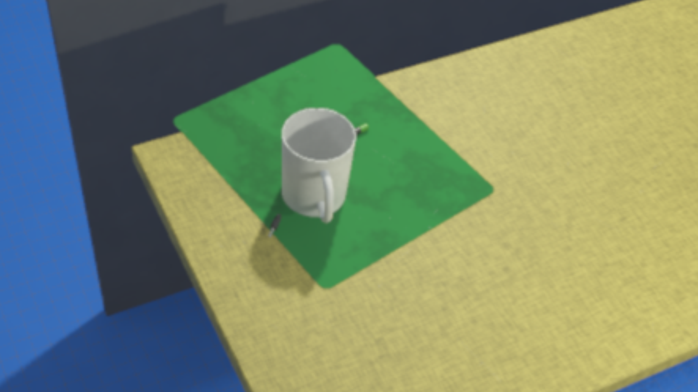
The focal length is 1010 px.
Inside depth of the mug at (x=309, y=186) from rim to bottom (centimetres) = 9.9
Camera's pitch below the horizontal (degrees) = 49
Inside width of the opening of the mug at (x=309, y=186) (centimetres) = 8.2
